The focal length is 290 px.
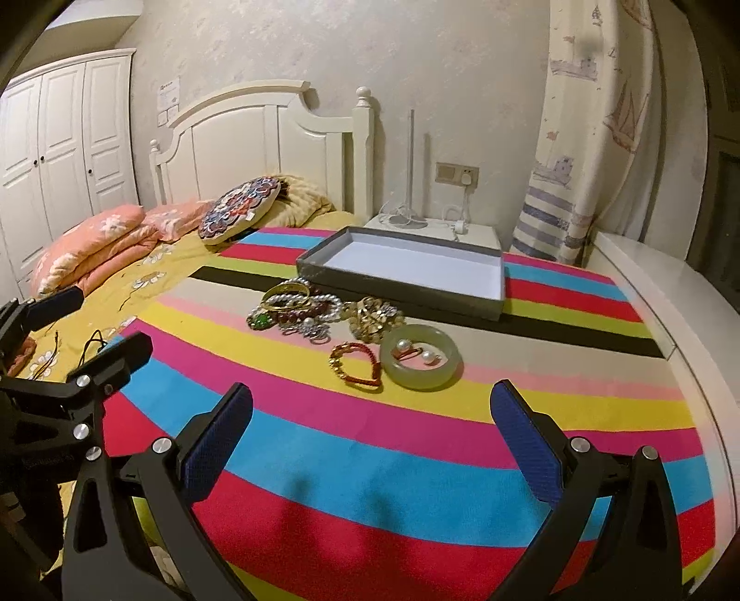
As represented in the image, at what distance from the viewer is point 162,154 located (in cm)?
129.3

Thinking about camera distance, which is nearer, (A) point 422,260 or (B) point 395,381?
(B) point 395,381

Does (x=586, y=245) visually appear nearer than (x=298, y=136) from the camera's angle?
Yes

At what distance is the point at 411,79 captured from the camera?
85.8 cm

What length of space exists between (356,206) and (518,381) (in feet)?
3.56

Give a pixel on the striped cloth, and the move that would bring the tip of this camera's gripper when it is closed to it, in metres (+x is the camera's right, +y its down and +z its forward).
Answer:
(393,462), offset (0.015, 0.080, 0.062)

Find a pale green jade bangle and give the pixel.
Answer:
(421, 358)

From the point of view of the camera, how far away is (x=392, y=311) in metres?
0.33

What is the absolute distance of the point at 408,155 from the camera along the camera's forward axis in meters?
0.98

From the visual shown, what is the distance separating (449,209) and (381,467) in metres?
1.12

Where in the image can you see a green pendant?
(262, 321)

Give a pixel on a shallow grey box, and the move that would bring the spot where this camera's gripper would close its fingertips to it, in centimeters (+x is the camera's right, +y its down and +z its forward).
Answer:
(407, 296), offset (4.3, -5.0, 22.8)

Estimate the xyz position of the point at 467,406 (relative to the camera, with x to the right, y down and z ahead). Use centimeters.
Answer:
(8.4, 8.8, 23.2)

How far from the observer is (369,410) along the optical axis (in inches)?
9.15

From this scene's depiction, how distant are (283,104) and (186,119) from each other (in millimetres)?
721

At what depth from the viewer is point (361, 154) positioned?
1.04 m

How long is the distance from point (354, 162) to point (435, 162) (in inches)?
13.51

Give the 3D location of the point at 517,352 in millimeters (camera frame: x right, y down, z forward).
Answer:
(161, 51, 285)

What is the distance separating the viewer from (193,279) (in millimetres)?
434

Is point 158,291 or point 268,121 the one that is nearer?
point 158,291

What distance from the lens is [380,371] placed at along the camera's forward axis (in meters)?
0.26
